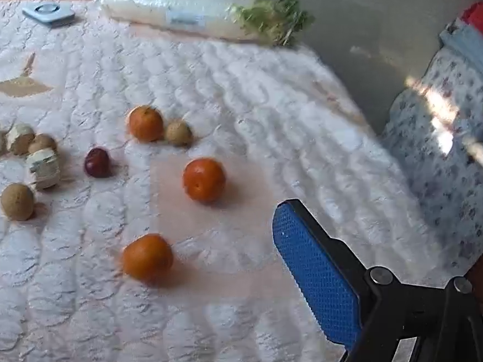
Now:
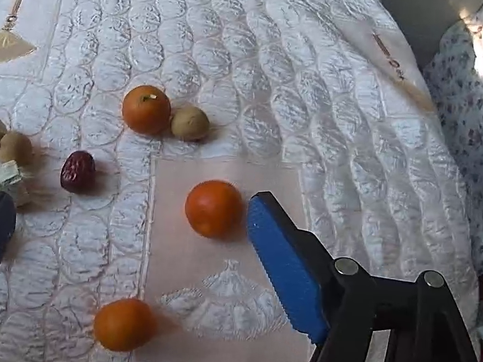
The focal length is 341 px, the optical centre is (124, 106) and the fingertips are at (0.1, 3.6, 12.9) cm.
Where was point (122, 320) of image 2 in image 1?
[148, 247]
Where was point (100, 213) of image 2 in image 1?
[115, 191]
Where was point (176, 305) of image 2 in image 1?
[185, 250]
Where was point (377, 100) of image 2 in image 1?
[319, 120]
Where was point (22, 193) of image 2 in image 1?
[54, 174]
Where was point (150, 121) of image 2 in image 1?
[150, 129]
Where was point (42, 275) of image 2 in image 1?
[70, 234]
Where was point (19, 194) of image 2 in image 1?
[50, 175]
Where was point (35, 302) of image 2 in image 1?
[66, 254]
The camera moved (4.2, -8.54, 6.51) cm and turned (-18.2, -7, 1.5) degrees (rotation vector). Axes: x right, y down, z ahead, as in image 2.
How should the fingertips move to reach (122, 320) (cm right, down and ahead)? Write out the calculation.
Same point in image 1: (148, 247)
Lens distortion: too large to triangulate
Estimated depth ≈ 14.0 cm
Right of the camera ≈ -0.1 cm
Down from the camera ≈ 10.3 cm
Offset = (right, down, depth) - fingertips = (-0.1, 10.3, 14.0) - (0.1, 3.6, 12.9) = (-0.2, 6.7, 1.1) cm
Is that point where the fingertips would close? no
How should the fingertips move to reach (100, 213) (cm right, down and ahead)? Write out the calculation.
Same point in image 1: (115, 191)
Lens distortion: small
With the camera's turn undone = (115, 191) rotated by (18.2, 7, -1.5) degrees = (158, 81)
Shift in y = 81 - 213 = -132 px
Pixels from centre = 81 - 106 = -25 px
Depth = (focal length * move down - pixels from centre * move ahead) / shift = (341 * (-8.54) - (-25) * 6.51) / (-132) = (-2912.14 - (-162.75)) / (-132) = -2749.39 / (-132) = 20.8 cm
Right of the camera ≈ -1.6 cm
Down from the camera ≈ 6.8 cm
Offset = (right, down, depth) - fingertips = (-1.6, 6.8, 20.8) - (0.1, 3.6, 12.9) = (-1.7, 3.2, 7.9) cm
Is that point where the fingertips would close? no
